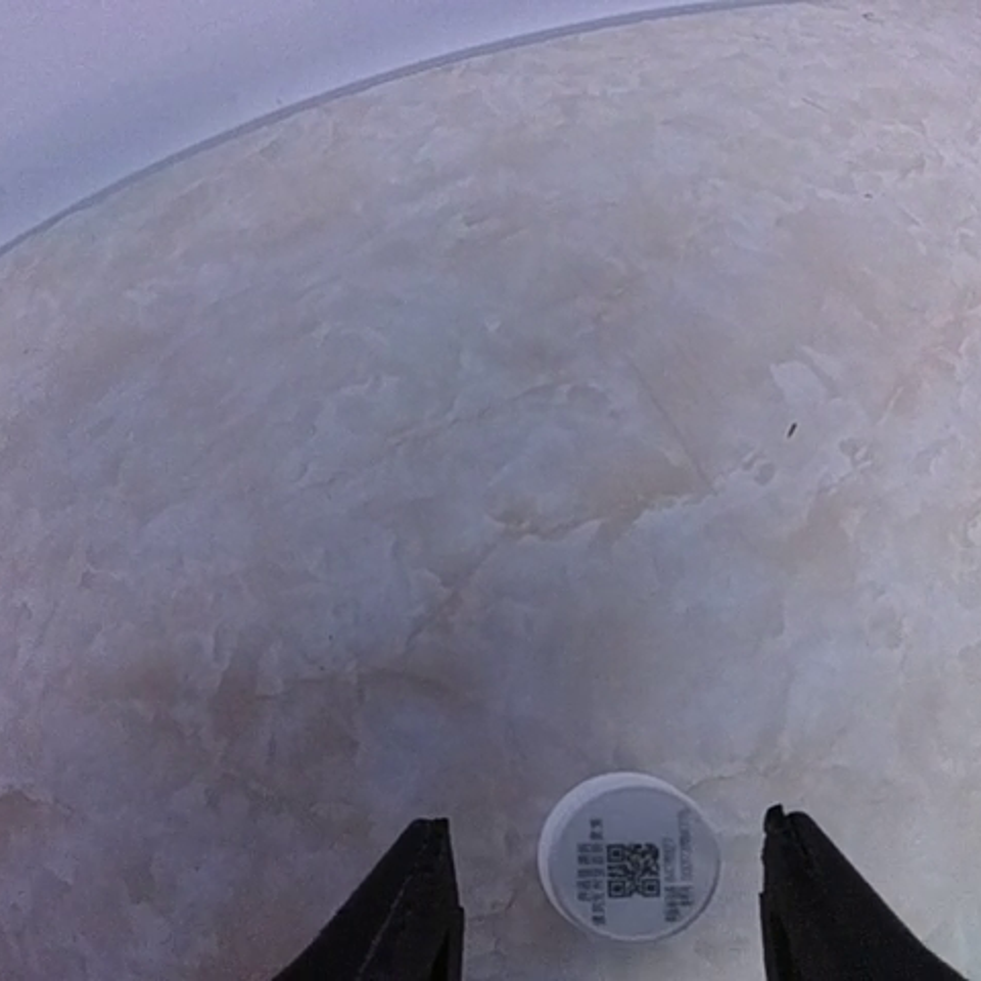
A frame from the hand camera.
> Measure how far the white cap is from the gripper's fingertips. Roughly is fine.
4 mm
